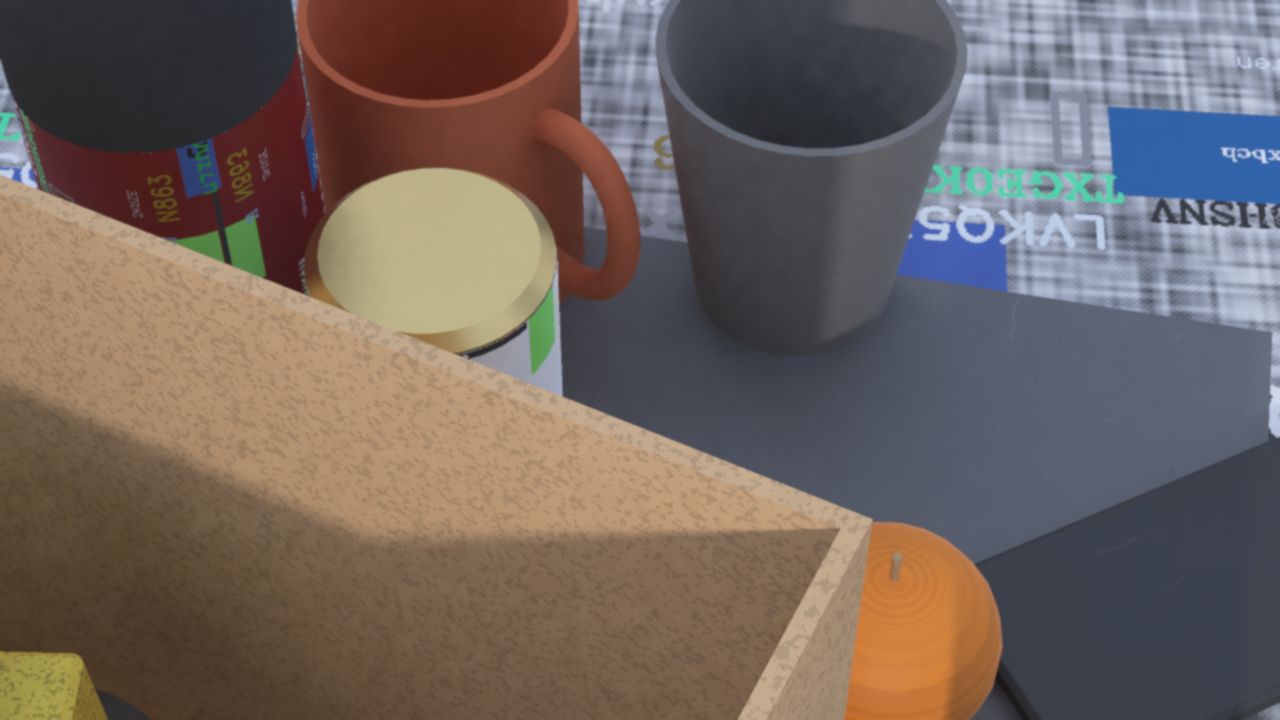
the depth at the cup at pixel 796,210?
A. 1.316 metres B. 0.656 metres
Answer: B
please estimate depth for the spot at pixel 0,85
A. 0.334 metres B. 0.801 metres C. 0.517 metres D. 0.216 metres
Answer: B
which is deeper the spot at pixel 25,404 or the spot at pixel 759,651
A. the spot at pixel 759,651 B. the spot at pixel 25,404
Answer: B
